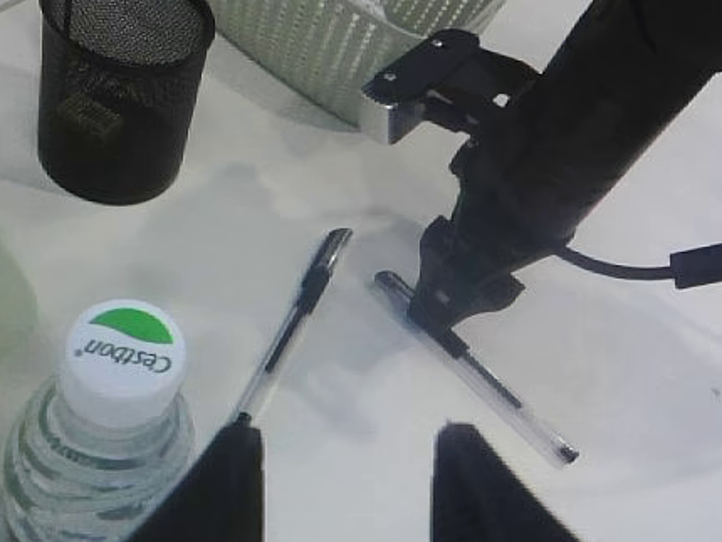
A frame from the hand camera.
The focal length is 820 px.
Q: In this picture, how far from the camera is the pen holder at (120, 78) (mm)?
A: roughly 390 mm
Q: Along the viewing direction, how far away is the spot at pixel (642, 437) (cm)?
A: roughly 49.6 cm
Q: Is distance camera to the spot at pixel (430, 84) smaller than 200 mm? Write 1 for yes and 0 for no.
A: 0
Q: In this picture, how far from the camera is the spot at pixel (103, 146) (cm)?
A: roughly 42.5 cm
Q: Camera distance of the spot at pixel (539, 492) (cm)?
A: roughly 45.0 cm
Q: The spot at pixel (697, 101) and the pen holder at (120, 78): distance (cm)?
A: roughly 53.9 cm
